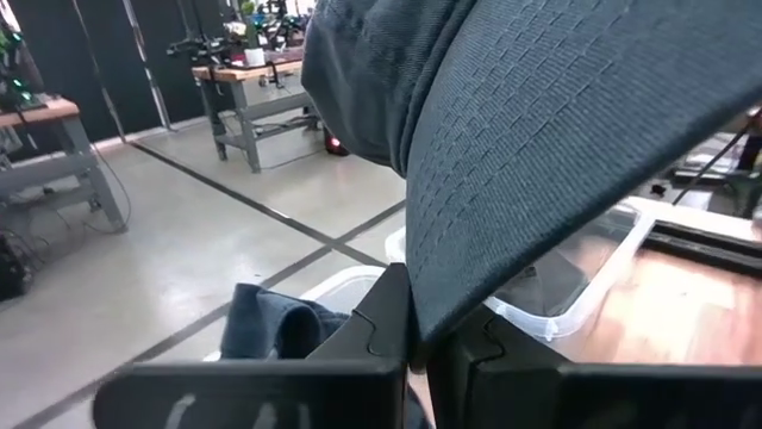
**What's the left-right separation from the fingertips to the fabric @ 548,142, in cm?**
right 1.9 cm

